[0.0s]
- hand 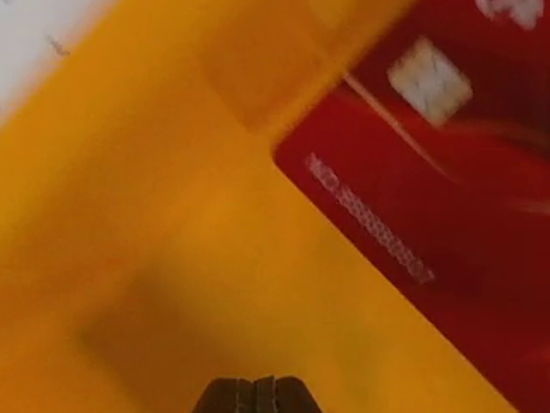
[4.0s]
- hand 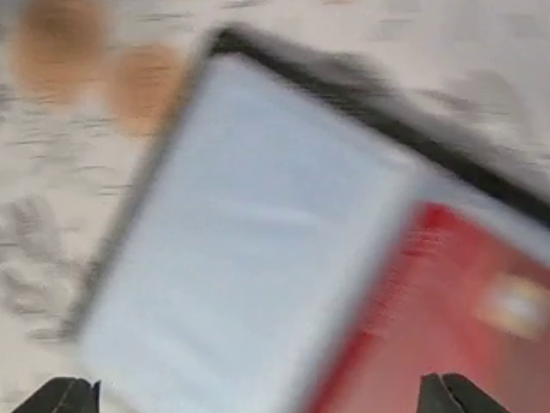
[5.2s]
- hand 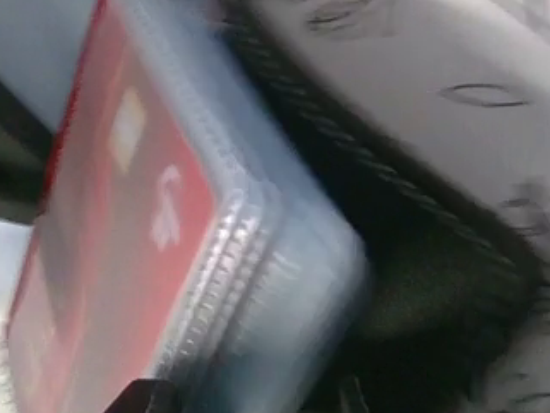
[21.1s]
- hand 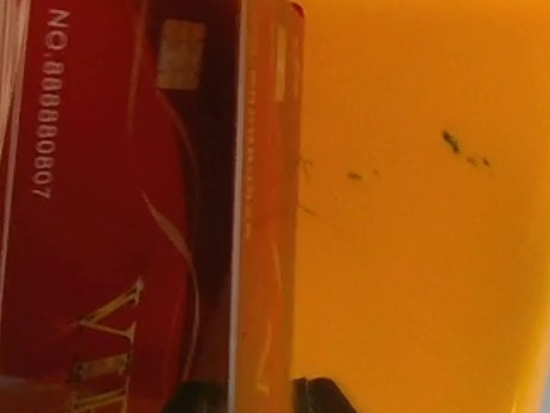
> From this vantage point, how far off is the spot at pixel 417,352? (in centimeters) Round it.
12
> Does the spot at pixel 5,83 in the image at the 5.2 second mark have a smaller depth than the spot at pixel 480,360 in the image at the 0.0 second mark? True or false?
false
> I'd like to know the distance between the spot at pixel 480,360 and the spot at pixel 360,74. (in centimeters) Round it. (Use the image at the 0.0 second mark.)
5
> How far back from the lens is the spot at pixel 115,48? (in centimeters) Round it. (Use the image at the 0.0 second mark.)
7
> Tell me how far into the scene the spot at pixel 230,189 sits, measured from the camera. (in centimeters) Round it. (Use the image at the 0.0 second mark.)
15
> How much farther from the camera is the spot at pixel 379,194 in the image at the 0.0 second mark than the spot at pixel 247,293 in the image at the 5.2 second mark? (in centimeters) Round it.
3
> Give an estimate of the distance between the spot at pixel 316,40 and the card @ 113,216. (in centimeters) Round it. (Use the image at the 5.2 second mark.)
4
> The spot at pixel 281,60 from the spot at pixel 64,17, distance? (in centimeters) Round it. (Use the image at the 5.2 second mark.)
5
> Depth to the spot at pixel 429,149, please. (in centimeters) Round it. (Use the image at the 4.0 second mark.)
17
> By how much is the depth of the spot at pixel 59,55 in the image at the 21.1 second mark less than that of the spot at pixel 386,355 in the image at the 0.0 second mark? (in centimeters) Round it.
6
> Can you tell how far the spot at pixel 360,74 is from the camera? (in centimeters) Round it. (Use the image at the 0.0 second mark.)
11
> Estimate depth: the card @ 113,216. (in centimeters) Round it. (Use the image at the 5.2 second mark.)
11
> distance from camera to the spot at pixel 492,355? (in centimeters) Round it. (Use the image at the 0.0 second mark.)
12
